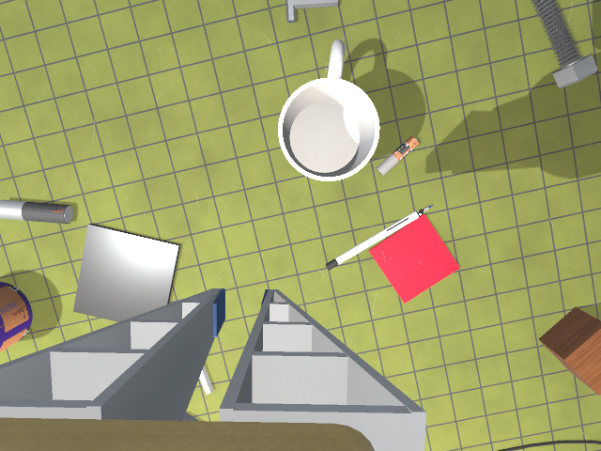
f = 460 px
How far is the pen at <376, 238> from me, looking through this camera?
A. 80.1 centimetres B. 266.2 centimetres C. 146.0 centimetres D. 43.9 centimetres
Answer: D
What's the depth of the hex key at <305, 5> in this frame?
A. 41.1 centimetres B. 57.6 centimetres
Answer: A
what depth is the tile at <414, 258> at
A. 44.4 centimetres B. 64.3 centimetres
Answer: A
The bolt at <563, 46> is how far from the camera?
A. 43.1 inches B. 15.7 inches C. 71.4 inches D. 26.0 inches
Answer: B
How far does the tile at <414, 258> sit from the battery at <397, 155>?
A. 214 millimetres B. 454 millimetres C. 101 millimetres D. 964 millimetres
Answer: C
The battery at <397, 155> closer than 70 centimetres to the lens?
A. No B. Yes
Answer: B
